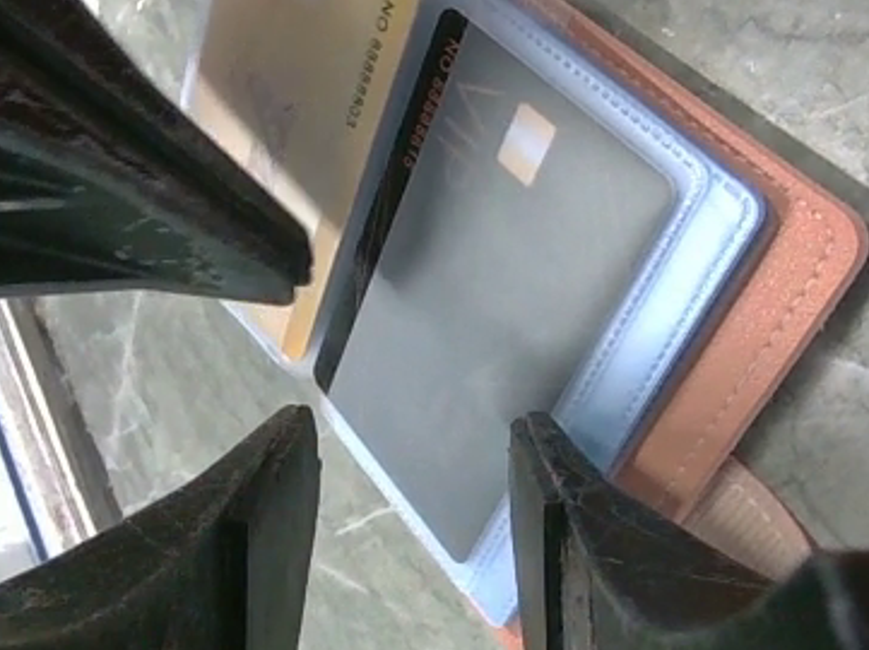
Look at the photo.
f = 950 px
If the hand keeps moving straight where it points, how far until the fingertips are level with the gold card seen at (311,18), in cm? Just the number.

7

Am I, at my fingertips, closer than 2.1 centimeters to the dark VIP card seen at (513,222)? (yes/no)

no

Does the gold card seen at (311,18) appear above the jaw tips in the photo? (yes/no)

yes

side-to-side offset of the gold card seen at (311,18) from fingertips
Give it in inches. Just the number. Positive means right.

-1

